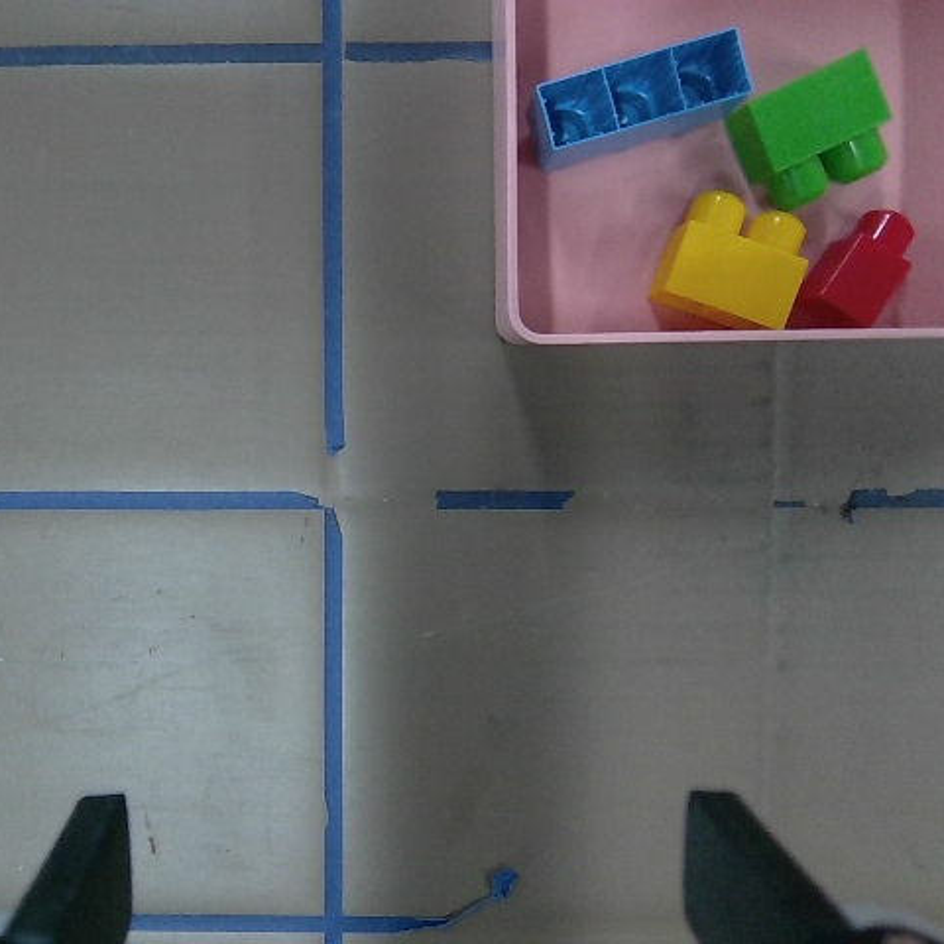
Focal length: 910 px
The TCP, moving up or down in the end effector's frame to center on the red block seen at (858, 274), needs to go 124 millimetres up.
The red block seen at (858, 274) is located 414 millimetres from the end effector's fingertips.
